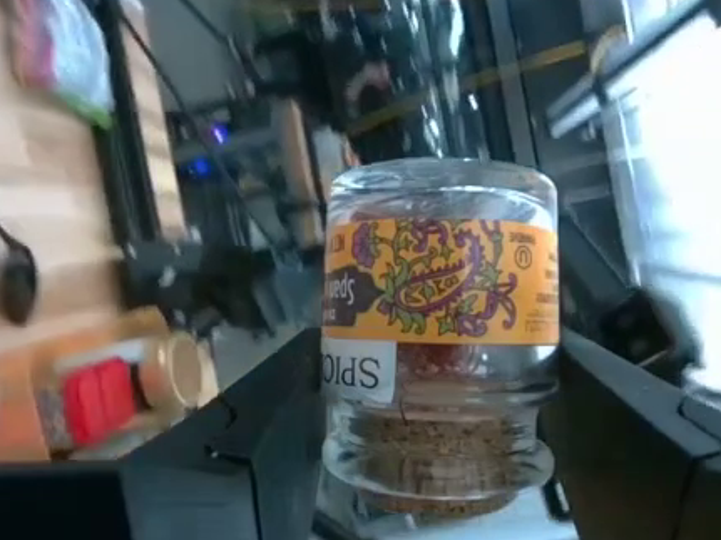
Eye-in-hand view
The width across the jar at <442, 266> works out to 3.9cm.
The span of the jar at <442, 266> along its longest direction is 5.5cm.
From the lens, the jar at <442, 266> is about 8.4cm away.
